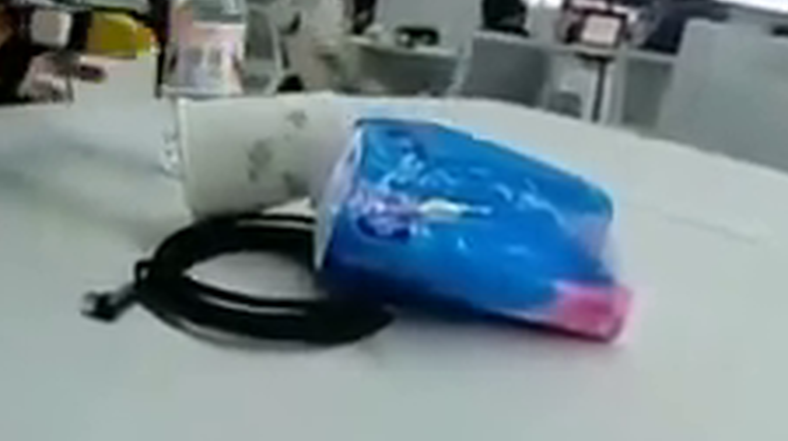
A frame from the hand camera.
Prompt: Tell me the actual length of the blue plastic packet. (Unit: centimeters) Tell me briefly.
Response: The estimated length of the blue plastic packet is 12.7cm.

Prompt: How far from the paper cup at (264, 148) is the blue plastic packet at (436, 215) in centimeters? Use a full sentence.
Response: The blue plastic packet at (436, 215) and the paper cup at (264, 148) are 11.0cm apart.

Prompt: Which sits in front relative to the camera, the paper cup or the blue plastic packet? Use a full sentence.
Response: In this photo, of the paper cup and the blue plastic packet, the one closer to the camera is the blue plastic packet.

